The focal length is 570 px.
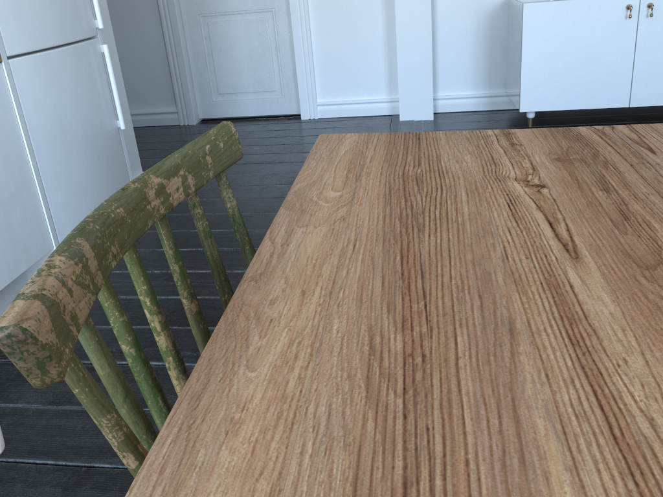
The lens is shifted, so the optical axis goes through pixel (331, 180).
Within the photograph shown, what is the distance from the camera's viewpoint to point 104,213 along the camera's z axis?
1.72ft

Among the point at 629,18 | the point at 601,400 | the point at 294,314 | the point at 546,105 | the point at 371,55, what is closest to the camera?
the point at 601,400

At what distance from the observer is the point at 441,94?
3.92m

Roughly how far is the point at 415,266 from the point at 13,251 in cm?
170

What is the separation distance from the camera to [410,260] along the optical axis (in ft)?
1.93

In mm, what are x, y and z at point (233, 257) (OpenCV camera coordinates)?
(-374, 293, 2176)

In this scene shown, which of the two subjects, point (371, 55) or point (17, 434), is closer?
point (17, 434)

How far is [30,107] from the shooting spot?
1936mm

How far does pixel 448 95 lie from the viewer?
3903 millimetres

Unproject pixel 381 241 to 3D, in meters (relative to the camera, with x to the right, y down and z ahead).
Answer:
(0.06, 0.07, 0.63)

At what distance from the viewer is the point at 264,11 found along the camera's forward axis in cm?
394

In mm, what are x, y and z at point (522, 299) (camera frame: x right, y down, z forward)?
(170, 106, 508)

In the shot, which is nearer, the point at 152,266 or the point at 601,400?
the point at 601,400

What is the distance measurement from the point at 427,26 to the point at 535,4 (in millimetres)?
691

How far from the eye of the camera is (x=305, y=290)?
1.79 ft

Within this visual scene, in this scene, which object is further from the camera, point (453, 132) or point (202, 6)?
point (202, 6)

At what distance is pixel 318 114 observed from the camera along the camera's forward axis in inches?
160

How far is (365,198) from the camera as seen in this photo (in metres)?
0.75

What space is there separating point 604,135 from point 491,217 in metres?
0.38

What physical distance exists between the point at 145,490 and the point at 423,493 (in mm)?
166

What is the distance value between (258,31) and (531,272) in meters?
3.69

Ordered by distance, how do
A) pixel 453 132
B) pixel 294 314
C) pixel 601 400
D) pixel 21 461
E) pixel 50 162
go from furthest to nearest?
pixel 50 162
pixel 21 461
pixel 453 132
pixel 294 314
pixel 601 400

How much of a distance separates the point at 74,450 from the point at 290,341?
3.74 feet
